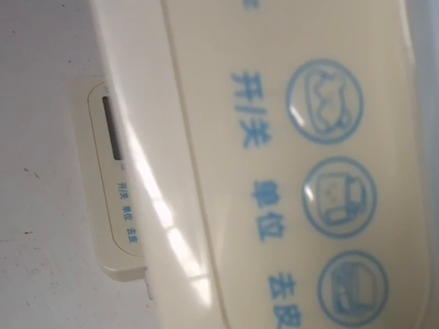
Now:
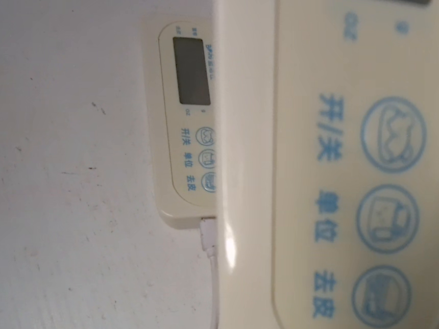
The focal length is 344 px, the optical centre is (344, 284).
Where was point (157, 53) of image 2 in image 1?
[87, 113]
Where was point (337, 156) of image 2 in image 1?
moved
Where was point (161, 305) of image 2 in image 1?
out of view
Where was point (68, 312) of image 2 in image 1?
out of view
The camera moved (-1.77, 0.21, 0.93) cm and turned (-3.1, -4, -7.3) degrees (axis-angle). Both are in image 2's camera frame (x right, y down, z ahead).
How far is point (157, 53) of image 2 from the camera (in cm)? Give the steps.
In image 1: (87, 113)
Lens distortion: small, but non-square pixels can throw off triangulation
Depth ≈ 22.0 cm
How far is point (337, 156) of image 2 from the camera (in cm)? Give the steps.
In image 1: it moved, so can't triangulate
Depth ≈ 6.2 cm
